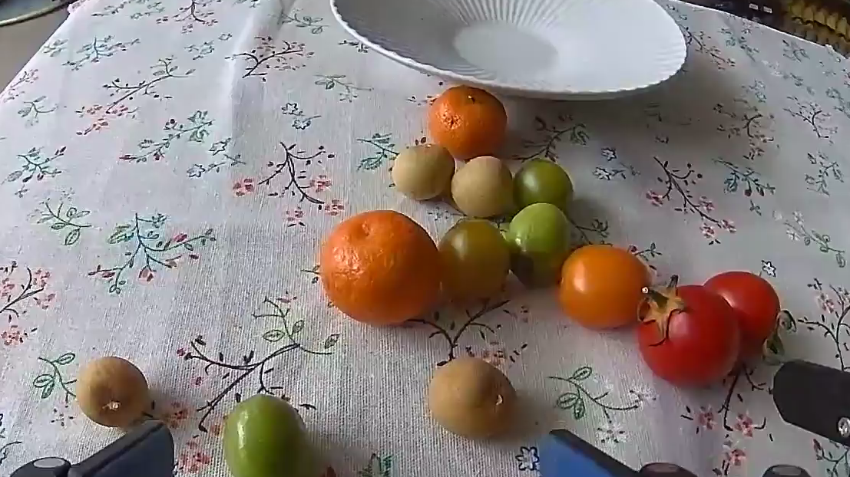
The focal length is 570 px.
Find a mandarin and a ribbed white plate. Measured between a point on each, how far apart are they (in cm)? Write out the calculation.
Mandarin: at (380, 268), depth ≈ 19.1 cm
Ribbed white plate: at (508, 18), depth ≈ 34.0 cm
Difference across the image ≈ 20.0 cm
Depth difference = 34.0 - 19.1 = 14.9 cm
Straight-line distance = √(difference across the image² + depth difference²) = √(20.0² + 14.9²) = 24.9 cm
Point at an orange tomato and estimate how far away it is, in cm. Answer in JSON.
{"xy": [602, 284], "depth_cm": 19.5}
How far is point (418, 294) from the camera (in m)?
0.199
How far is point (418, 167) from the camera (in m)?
0.241
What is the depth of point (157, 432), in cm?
12.5
